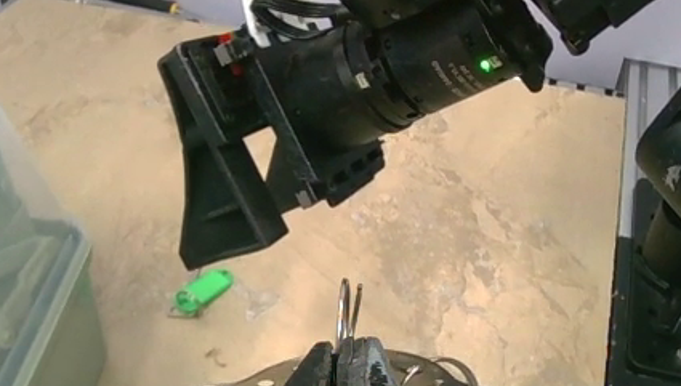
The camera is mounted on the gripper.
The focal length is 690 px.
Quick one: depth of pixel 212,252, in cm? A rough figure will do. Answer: About 37 centimeters.
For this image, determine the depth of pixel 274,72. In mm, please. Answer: Estimated at 332 millimeters.
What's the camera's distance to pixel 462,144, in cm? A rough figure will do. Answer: Around 64 centimeters.
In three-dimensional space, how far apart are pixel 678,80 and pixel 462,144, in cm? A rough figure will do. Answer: Approximately 26 centimeters.
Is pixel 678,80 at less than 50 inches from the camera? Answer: yes
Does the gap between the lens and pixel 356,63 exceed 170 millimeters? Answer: yes
